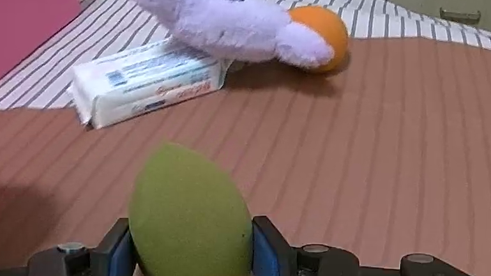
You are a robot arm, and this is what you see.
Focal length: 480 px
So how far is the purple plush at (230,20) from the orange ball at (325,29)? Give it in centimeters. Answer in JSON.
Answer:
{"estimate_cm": 6.0}
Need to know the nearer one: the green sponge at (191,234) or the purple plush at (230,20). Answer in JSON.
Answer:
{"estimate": "green sponge"}
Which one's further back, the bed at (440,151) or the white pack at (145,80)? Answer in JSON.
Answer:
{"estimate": "white pack"}
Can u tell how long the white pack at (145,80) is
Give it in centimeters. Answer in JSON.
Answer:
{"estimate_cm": 8.4}
